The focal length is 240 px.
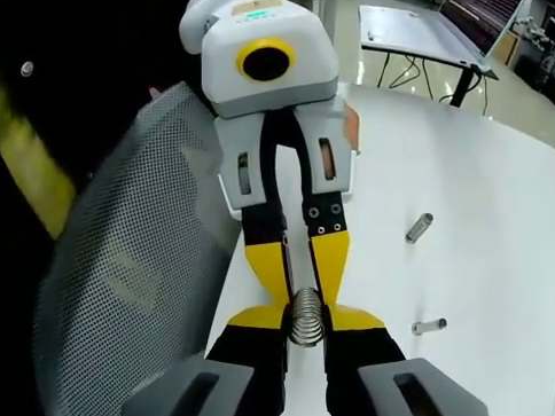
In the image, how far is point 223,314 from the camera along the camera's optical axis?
0.848 feet

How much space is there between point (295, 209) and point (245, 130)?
7.43 inches

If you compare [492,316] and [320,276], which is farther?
[492,316]

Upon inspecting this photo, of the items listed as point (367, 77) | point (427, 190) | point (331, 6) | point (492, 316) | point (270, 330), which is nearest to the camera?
point (270, 330)

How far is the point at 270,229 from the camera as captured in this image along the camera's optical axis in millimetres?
134

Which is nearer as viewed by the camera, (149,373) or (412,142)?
(149,373)

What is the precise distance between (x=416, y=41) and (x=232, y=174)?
0.452m

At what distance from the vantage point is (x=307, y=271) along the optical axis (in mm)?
277

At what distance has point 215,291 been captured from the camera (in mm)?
302

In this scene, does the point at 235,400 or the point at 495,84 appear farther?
the point at 495,84

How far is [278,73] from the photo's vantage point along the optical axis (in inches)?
4.30

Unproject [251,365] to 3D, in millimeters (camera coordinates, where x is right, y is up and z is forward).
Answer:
(-9, -49, 64)

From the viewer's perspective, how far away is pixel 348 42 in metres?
2.379

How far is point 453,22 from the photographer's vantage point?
0.334 metres

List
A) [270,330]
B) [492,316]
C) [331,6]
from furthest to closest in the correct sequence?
1. [331,6]
2. [492,316]
3. [270,330]

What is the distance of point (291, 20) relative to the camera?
0.084 m

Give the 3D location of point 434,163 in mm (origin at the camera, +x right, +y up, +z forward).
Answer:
(262, 75, 342)

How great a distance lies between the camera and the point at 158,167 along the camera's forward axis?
233 mm

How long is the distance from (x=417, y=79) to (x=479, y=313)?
246.2cm

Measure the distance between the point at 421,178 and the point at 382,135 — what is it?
106 mm

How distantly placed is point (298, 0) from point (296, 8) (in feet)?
6.760

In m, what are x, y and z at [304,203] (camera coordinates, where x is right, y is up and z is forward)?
(0.015, 0.003, 0.136)

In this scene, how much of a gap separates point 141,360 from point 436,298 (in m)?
0.344
